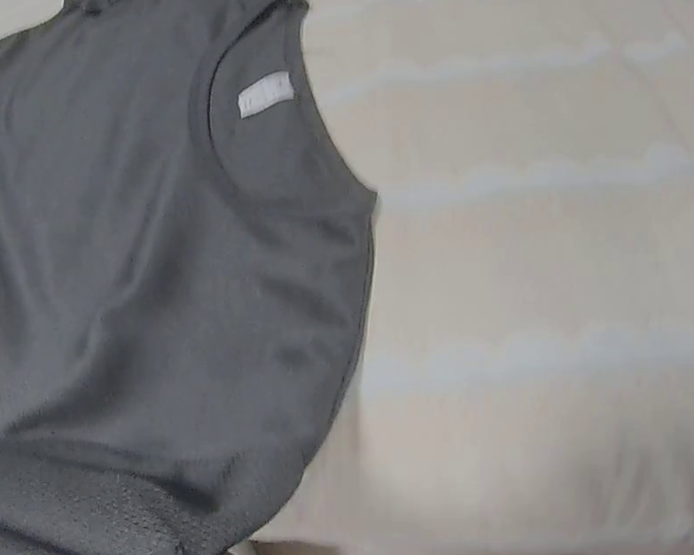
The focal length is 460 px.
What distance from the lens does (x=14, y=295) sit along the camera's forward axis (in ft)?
0.648

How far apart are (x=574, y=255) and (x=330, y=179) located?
10.9 centimetres

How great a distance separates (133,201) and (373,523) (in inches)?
7.60

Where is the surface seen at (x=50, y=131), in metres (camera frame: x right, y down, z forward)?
(-0.197, -0.108, 0.267)

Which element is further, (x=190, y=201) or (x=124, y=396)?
(x=190, y=201)

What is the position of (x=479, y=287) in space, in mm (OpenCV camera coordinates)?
(52, 4, 188)

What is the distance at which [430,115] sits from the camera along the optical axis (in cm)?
23.2

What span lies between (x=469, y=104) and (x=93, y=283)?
0.672ft

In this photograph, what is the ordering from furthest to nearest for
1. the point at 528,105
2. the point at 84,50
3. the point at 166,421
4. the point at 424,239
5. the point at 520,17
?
the point at 84,50, the point at 520,17, the point at 528,105, the point at 424,239, the point at 166,421

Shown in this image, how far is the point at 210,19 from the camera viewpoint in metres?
0.293

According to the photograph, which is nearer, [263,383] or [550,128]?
[263,383]

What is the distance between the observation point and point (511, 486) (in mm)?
162

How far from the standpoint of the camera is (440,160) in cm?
21.9

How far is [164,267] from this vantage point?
0.640ft

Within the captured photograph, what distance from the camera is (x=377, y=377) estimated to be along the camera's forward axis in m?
0.176

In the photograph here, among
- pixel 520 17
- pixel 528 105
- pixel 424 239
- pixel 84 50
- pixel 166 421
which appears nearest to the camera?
pixel 166 421

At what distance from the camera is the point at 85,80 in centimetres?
28.6

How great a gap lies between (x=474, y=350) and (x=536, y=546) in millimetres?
78

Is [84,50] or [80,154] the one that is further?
[84,50]

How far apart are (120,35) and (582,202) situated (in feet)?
1.058

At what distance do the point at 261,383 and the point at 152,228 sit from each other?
0.101m

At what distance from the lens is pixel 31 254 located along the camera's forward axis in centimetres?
21.0

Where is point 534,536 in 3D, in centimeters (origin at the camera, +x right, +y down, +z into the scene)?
(7.6, 9.2, 16.1)
